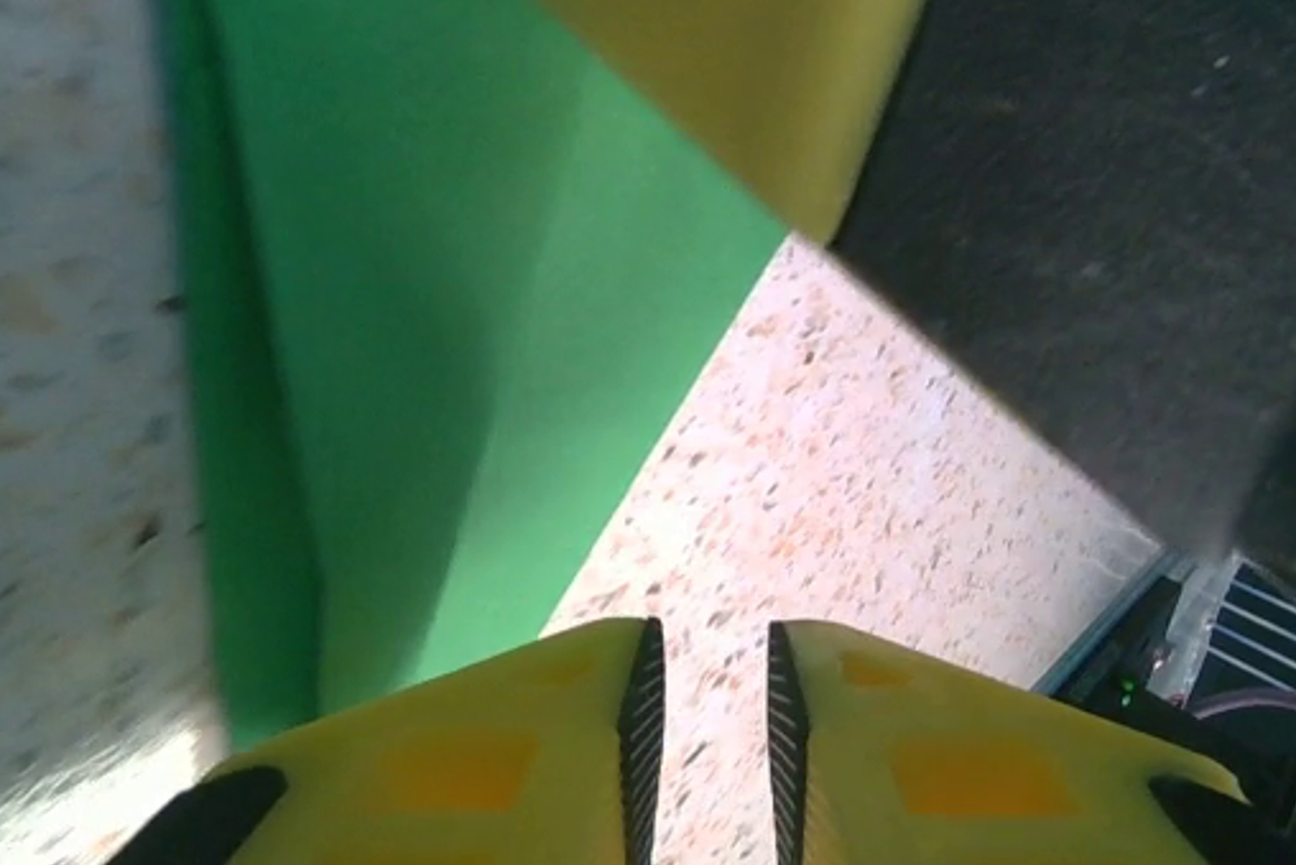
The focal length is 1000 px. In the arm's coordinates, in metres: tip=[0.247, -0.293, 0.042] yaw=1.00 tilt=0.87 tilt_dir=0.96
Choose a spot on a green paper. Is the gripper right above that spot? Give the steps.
Green paper: pixel (493, 271)
Going straight down, the gripper lands at: (501, 519)
Error right in the image: about 0.001 m
Error up in the image: about 0.032 m
Image right, in the arm's axes = (cos(yaw), sin(yaw)) = (cos(1.00), sin(1.00)) = (0.540, 0.841)
Image up, in the arm's axes = (-sin(yaw), cos(yaw)) = (-0.841, 0.540)
Move = error right * image right + error up * image up = 0.001 * (0.540, 0.841) + 0.032 * (-0.841, 0.540) = (-0.026, 0.018) m
New position = tip + move = (0.247, -0.293) + (-0.026, 0.018) = (0.221, -0.275) m
Length of the move = sqrt((-0.026)^2 + 0.018^2) = 0.032 m
Lined up (within 0.02 m)? 0.032 >= 0.02, so no
